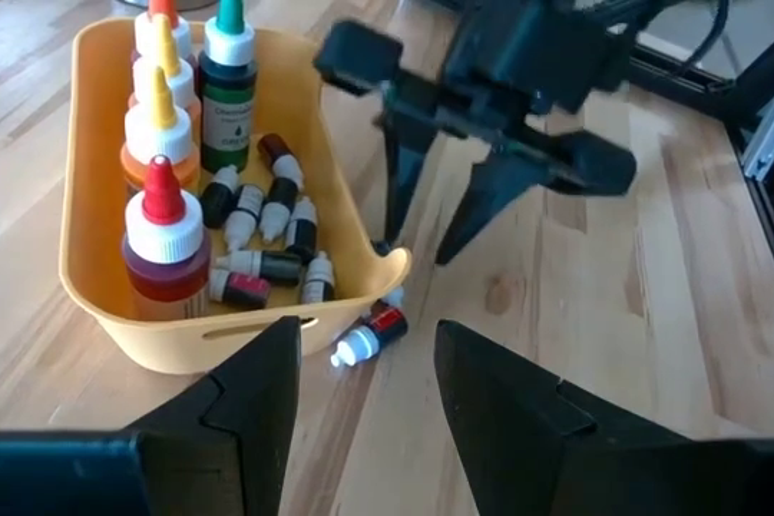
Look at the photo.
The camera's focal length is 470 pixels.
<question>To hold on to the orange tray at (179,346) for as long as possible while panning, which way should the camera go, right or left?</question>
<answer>left</answer>
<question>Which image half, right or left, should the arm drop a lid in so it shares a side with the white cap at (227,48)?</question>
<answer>left</answer>
